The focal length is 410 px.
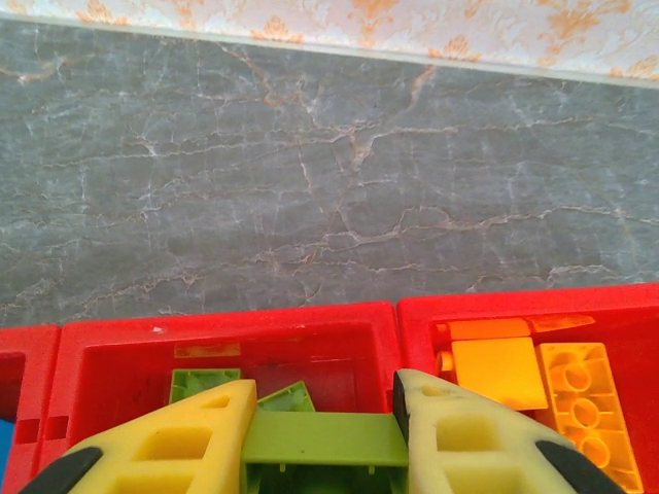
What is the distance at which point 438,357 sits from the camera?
7.53 inches

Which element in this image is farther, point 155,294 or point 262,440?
point 155,294

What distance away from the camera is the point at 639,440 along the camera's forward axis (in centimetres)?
17.6

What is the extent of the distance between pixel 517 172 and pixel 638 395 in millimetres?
144

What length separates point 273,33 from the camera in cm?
31.4

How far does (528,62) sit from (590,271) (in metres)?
0.170

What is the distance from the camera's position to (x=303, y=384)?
18.5cm

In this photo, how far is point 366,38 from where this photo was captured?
1.013 ft

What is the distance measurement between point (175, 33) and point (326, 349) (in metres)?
0.279

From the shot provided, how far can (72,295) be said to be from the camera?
0.226 meters

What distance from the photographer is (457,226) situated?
9.72 inches

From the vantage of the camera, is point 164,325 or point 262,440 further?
point 164,325

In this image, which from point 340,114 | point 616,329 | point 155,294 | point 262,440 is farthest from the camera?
point 340,114

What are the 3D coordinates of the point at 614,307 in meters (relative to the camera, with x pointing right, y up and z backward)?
(0.108, -0.022, -0.149)

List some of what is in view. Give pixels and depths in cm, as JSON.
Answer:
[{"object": "lime green lego", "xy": [324, 438], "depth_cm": 7.7}, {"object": "orange bin", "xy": [520, 307], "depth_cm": 14.9}, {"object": "orange legos", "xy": [495, 371], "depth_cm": 18.1}]

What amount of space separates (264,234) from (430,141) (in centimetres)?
12.7

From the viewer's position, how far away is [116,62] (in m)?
0.292

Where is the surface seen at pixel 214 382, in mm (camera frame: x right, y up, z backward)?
(-51, -62, -186)
